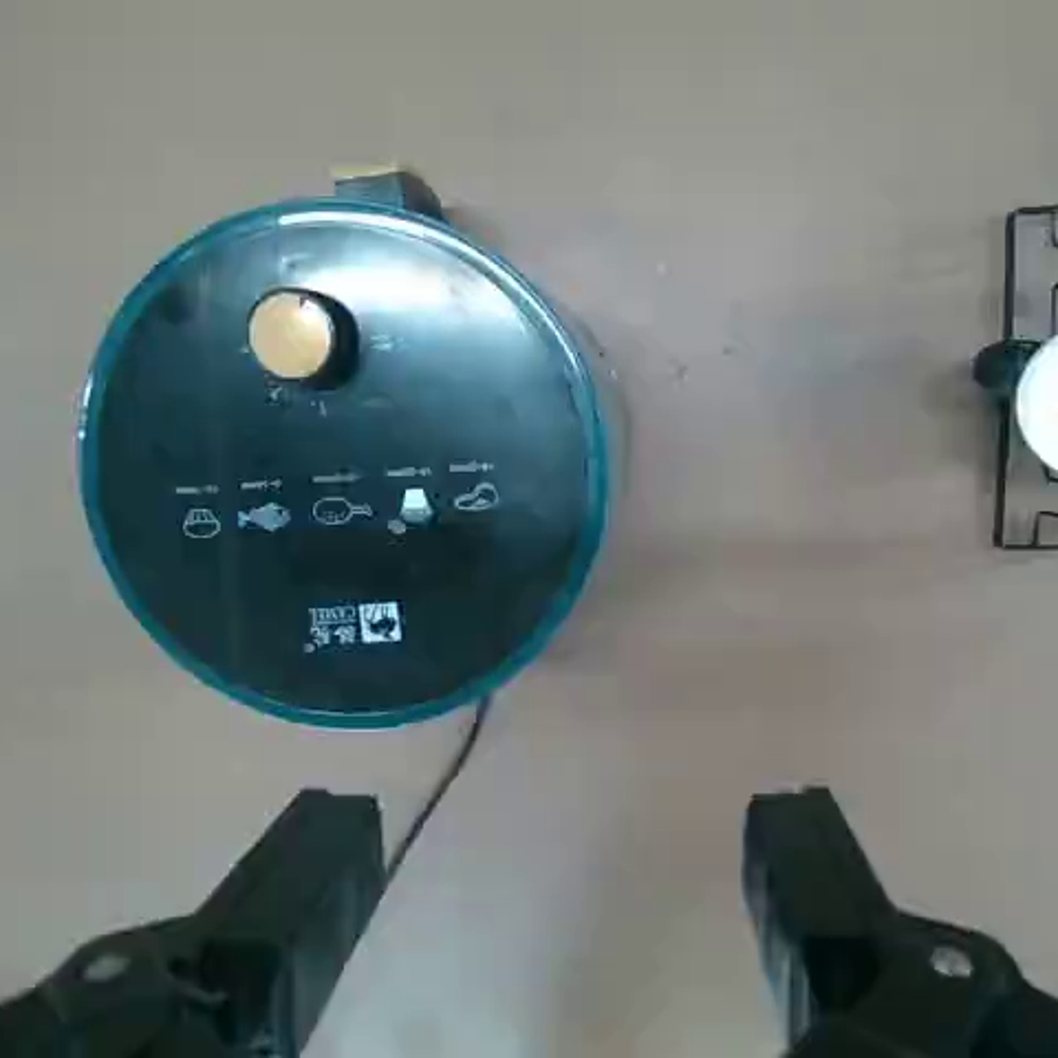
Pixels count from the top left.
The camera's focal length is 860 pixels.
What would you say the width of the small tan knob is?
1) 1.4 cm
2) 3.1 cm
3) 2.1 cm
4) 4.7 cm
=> 2) 3.1 cm
